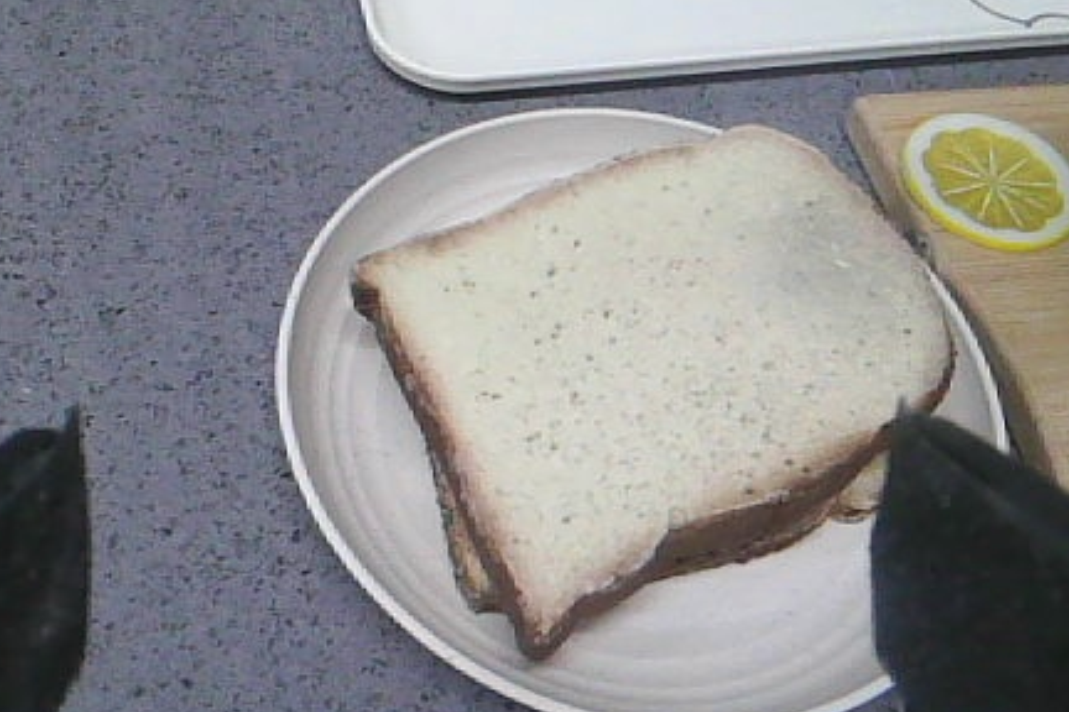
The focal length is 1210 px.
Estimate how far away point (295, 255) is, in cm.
37.7
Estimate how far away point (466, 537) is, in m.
0.301
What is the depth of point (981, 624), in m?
0.089
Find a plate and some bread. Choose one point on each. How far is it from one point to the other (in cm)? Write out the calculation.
Plate: at (753, 648), depth ≈ 30.5 cm
Bread: at (654, 359), depth ≈ 30.5 cm
Offset across the image ≈ 7.6 cm
Depth offset = 30.5 - 30.5 = 0.0 cm
Total distance = sqrt(offset across the image^2 + depth offset^2) = sqrt(7.6^2 + 0.0^2) = 7.6 cm
